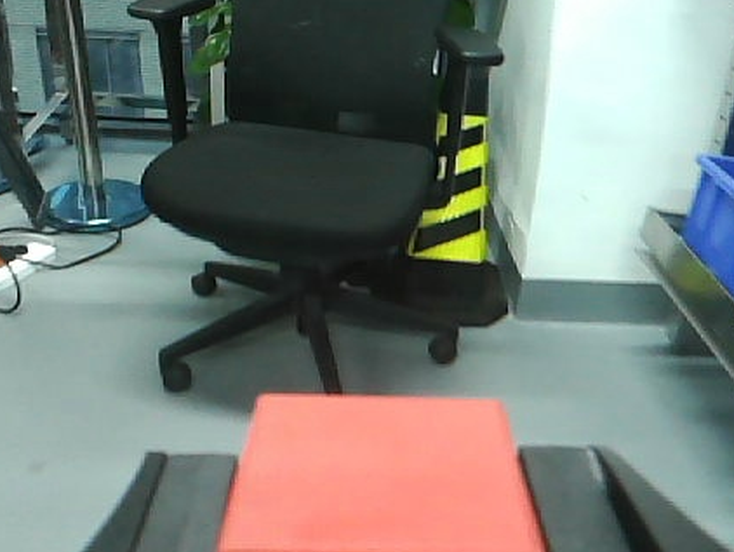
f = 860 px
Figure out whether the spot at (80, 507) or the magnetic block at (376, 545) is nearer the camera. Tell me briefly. The magnetic block at (376, 545), I think.
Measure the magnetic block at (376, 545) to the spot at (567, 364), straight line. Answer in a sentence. The distance is about 1.85 m.
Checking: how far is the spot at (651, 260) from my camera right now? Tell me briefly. Roughly 1.76 m from the viewpoint.
